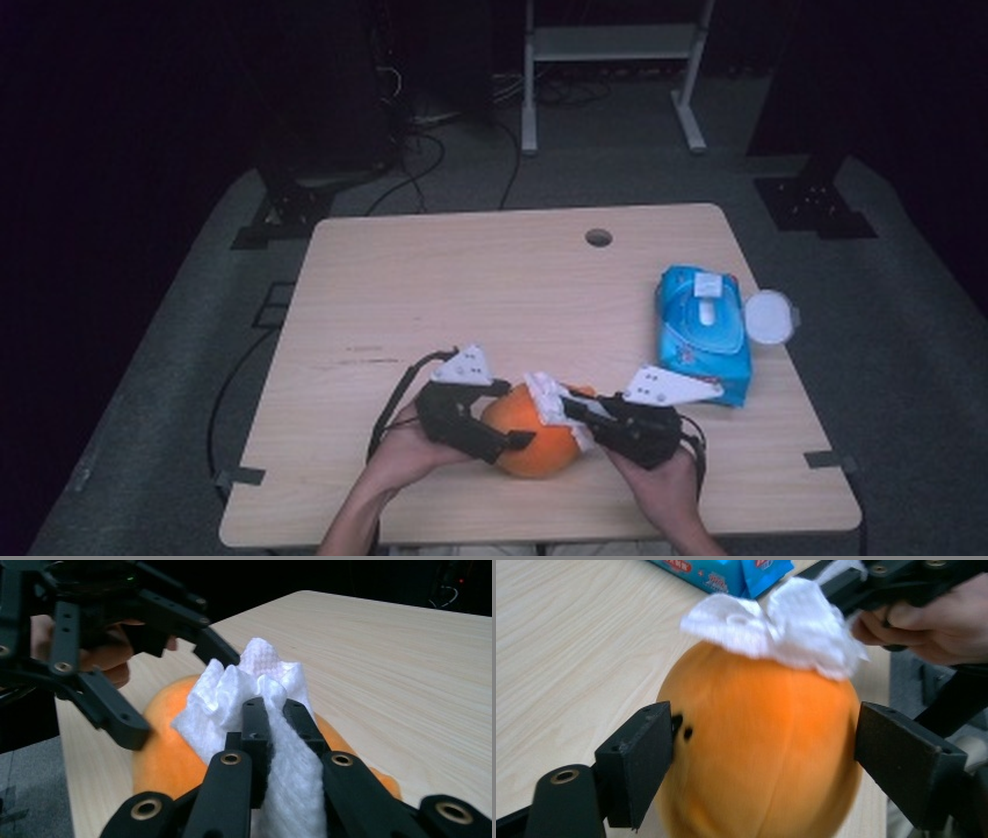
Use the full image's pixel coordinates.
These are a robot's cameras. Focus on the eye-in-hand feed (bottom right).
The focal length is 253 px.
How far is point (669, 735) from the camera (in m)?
0.092
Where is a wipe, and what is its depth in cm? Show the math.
Position in the image: (774, 624)
Opposite edges: (770, 657), (791, 577)
Span in the image = √((791 − 770)² + (657 − 577)²) = 83 px
Physical span ≈ 3.6 cm
Distance from the camera = focal length × physical span ÷ span in the image = 253 × 3.6 ÷ 83 = 11.0 cm
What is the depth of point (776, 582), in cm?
35.0
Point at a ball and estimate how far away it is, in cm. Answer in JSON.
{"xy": [757, 751], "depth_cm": 9.5}
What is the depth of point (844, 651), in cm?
10.5
